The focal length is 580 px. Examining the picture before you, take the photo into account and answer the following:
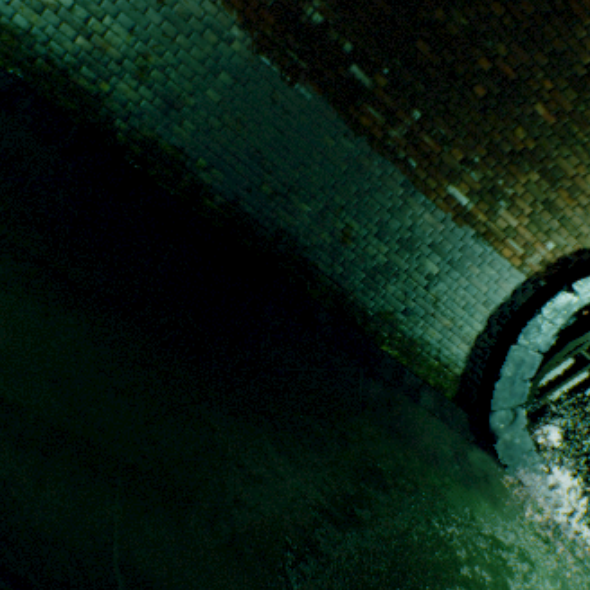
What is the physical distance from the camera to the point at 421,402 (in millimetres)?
6796

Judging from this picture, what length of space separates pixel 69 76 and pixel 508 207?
4482mm

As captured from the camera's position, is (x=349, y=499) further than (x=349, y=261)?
No

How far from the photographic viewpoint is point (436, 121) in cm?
558

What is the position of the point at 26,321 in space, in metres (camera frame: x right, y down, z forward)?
(-1.60, 0.15, 3.44)

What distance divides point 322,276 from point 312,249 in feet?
1.08

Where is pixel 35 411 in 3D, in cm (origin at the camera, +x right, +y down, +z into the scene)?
(-129, 57, 288)

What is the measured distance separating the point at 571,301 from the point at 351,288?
8.06 ft

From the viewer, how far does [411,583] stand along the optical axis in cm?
417

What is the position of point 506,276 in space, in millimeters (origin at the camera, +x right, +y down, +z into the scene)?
(2373, -217, 6436)

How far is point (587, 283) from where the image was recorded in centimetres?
628

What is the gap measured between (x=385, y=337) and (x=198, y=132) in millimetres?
3009

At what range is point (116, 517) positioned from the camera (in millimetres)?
2454

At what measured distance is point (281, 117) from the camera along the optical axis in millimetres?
5368

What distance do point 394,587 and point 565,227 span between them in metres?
4.22

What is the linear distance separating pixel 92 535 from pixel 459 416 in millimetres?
5503

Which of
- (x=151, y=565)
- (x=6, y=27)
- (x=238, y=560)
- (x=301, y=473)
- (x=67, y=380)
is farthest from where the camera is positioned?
(x=6, y=27)

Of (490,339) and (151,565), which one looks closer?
(151,565)

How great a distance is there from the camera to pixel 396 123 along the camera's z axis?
554 centimetres

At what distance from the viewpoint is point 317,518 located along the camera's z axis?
398 centimetres

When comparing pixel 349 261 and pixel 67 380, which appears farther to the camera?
pixel 349 261

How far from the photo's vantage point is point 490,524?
614 cm

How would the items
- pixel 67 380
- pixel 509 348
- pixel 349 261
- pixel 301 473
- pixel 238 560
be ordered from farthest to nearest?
pixel 509 348
pixel 349 261
pixel 301 473
pixel 67 380
pixel 238 560
